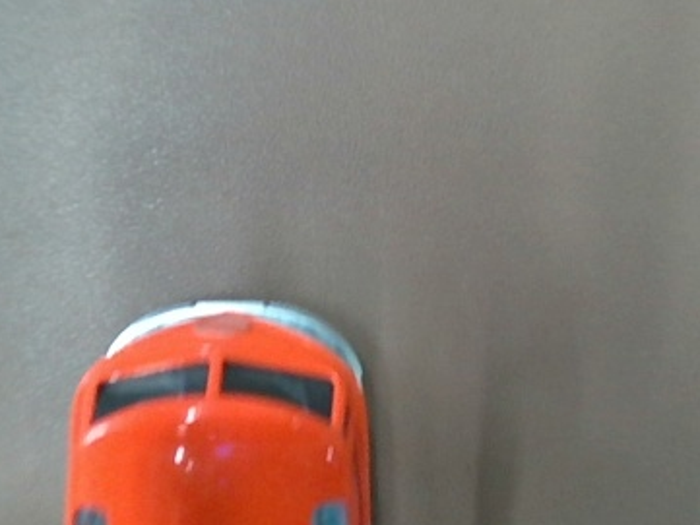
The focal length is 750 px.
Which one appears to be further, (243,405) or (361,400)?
(361,400)

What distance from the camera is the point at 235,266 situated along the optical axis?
144 millimetres

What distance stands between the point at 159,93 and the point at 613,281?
9.5cm

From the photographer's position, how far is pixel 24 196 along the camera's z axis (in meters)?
0.141

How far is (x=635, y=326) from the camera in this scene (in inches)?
5.90

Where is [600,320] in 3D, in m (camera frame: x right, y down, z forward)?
(0.049, 0.012, 0.149)

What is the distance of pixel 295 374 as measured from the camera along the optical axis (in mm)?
121

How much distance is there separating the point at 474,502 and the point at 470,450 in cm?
1.1

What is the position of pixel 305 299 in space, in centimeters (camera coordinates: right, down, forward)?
(-0.9, 0.7, 14.5)

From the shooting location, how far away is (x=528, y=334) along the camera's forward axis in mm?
148

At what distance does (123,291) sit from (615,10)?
0.109 m

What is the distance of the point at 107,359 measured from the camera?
0.400ft

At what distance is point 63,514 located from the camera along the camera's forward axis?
142mm

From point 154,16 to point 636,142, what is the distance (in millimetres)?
95

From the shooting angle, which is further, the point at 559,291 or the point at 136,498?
the point at 559,291

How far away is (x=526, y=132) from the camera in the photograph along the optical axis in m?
0.148

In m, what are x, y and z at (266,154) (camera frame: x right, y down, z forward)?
(-0.016, -0.020, 0.145)

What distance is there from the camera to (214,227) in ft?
0.472

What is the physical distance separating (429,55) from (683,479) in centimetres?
9.9

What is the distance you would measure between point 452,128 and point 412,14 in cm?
2.3

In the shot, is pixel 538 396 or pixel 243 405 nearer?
pixel 243 405
